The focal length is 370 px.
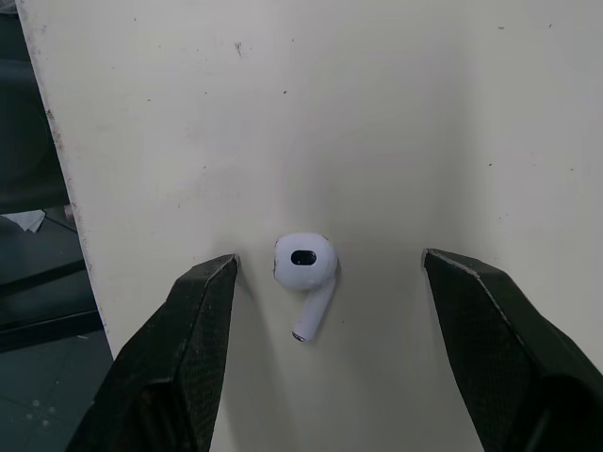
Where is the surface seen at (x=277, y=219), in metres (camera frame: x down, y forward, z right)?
(-0.003, 0.111, -0.007)

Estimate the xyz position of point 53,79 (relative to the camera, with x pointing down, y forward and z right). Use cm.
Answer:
(-4.4, 10.6, -7.2)

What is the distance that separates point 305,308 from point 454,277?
4.4 cm

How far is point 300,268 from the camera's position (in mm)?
103

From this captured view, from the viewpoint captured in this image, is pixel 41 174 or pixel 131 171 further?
pixel 41 174

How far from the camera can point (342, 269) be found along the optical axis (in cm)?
11.1

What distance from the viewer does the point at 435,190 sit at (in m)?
0.111

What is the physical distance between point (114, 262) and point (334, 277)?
0.225ft

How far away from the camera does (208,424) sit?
0.072 metres

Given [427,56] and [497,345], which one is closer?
[497,345]

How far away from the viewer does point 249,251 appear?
0.112 meters

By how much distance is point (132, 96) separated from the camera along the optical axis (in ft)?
0.350

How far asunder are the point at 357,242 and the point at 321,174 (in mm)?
23

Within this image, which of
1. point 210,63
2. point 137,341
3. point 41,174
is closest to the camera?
point 137,341

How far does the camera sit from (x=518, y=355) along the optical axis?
6.1 centimetres

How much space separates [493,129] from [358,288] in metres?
0.063

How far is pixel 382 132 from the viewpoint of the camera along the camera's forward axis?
0.358 ft
